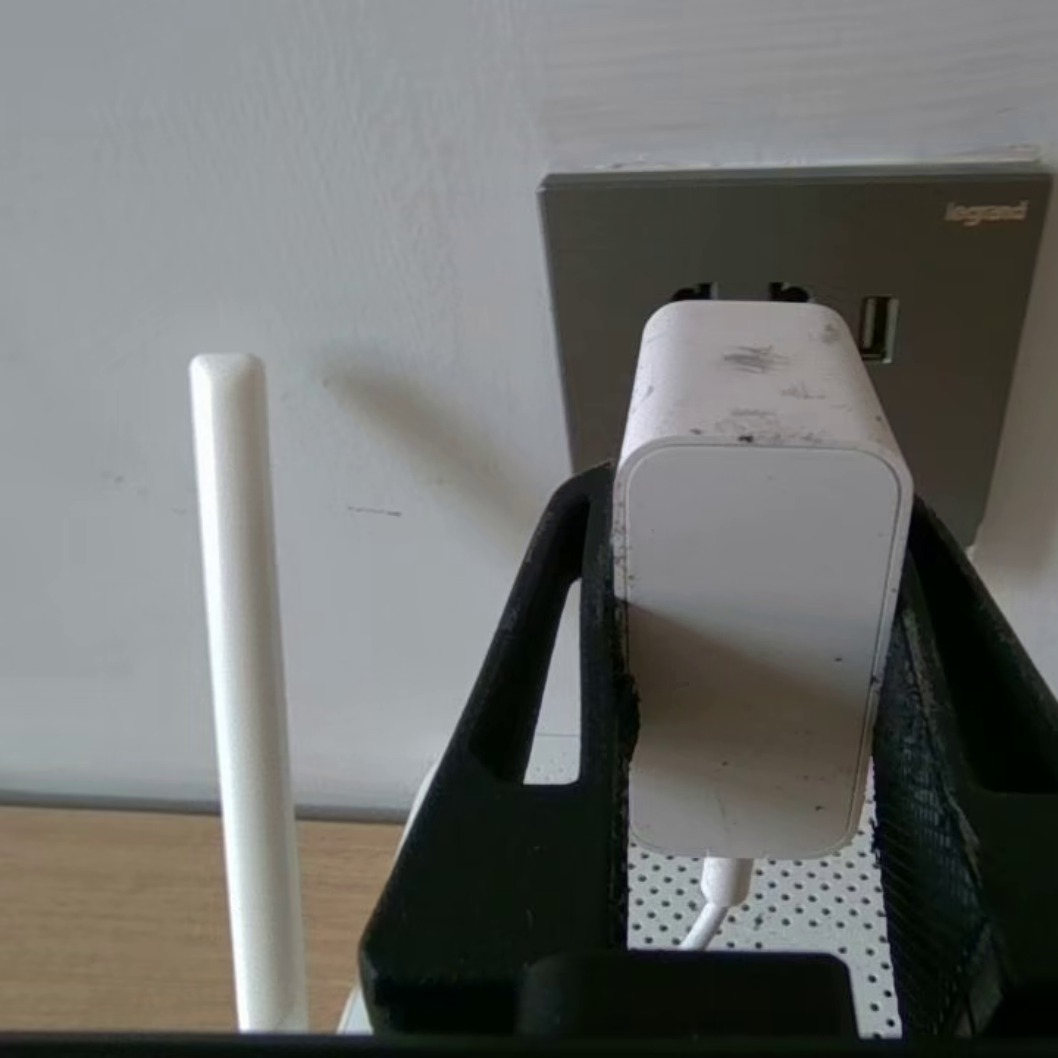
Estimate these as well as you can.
[request] For my depth test, please say which of the white adapter and the dark grey wall socket is the farther object.
[reply] The dark grey wall socket.
[request] I'm curious how wide the white adapter is.
[reply] 3.0 centimetres.
[request] What is the length of the white adapter at its widest or tallest, whichever is longer?
[reply] 7.2 centimetres.
